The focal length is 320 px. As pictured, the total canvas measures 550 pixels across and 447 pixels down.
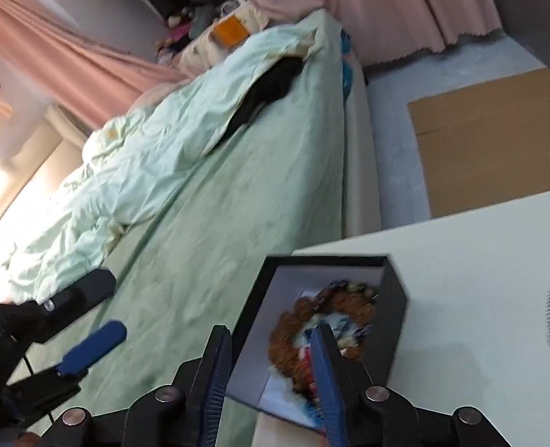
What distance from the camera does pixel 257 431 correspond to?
0.692 ft

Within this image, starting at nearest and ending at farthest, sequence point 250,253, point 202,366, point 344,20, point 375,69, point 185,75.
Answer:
point 202,366
point 250,253
point 344,20
point 375,69
point 185,75

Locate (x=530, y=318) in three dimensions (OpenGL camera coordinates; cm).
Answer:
(16.9, -5.7, -14.9)

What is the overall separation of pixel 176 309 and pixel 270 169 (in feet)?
0.809

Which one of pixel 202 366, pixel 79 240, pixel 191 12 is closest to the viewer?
pixel 202 366

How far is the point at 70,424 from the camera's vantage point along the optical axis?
5.4 centimetres

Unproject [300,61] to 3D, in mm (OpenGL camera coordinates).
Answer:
(64, 400, -701)

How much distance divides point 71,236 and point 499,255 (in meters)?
1.046

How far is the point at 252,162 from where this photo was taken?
527 mm

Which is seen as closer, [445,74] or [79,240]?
[79,240]

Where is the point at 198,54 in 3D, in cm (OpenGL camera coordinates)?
(-42.6, 97.1, -157.5)

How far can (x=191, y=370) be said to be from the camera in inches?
3.33

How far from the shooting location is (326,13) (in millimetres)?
1157

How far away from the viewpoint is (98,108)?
1834mm

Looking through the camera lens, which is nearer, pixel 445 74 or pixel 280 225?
pixel 280 225

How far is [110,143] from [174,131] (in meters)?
0.582

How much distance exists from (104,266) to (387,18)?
1.480 m

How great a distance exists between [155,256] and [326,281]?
374 millimetres

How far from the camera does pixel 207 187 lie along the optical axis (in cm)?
56.3

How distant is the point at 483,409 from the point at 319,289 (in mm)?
160

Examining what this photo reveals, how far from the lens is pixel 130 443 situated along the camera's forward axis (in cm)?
5.2

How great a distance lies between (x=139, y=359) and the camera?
0.358 meters

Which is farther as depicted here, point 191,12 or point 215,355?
point 191,12
